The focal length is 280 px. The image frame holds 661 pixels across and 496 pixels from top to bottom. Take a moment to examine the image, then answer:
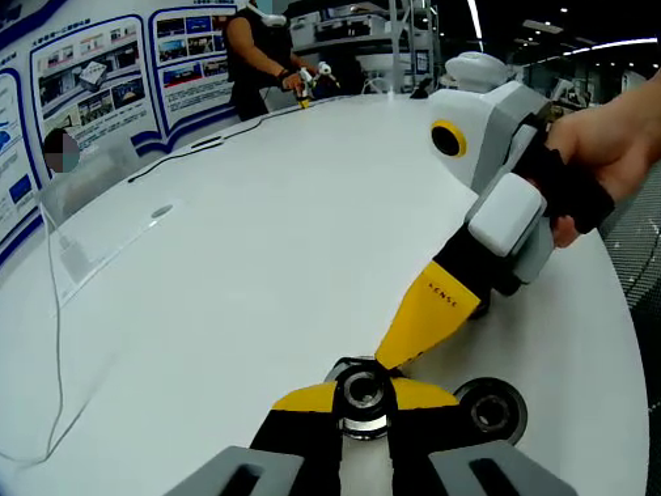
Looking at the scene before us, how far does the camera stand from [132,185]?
2.098 ft

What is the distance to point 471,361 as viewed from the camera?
0.448 feet

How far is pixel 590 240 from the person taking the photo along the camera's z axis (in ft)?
0.65

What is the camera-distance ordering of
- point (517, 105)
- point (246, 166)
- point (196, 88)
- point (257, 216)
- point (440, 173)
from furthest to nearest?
point (196, 88)
point (246, 166)
point (440, 173)
point (257, 216)
point (517, 105)

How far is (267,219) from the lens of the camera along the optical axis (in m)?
0.31

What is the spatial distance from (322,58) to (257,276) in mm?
3320

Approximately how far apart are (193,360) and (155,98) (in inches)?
91.33

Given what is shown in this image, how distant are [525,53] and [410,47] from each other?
14.978ft

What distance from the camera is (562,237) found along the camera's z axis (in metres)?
0.11

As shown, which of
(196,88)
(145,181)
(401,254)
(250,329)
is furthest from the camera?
(196,88)

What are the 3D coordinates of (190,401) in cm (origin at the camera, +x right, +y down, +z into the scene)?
(-9.1, 9.5, 13.9)

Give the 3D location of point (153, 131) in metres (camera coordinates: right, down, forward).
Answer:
(-1.426, -0.920, 1.731)

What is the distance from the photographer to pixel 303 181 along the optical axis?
390 millimetres

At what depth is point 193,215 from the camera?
0.36m

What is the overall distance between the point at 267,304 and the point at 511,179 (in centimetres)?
17.7

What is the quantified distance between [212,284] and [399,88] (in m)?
2.48

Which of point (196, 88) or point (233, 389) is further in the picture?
point (196, 88)

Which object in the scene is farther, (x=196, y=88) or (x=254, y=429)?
(x=196, y=88)

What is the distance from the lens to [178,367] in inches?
6.35

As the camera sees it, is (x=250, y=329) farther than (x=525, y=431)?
Yes

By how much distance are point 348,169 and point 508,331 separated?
0.32 meters

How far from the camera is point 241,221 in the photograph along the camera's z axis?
0.32 m

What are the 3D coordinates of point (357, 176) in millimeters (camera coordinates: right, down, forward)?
(38, -102, 380)
